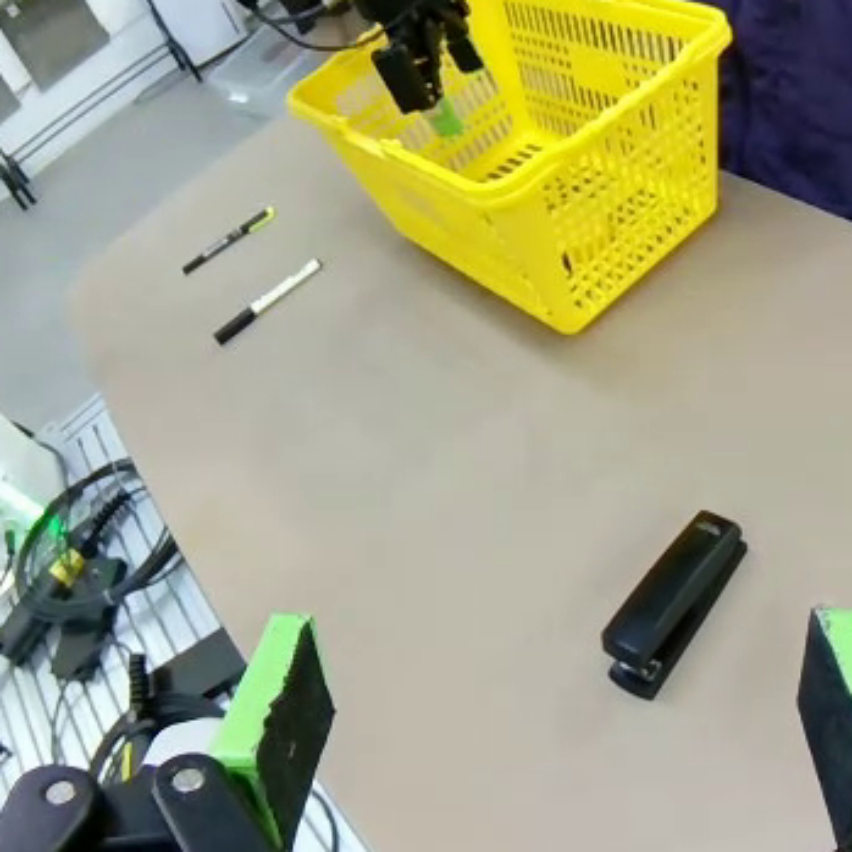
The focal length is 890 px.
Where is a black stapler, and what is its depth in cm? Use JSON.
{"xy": [645, 638], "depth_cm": 49.1}
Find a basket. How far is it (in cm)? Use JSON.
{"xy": [565, 164], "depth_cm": 58.5}
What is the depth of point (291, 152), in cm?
111.7
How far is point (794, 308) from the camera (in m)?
0.677
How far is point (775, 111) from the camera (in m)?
0.782
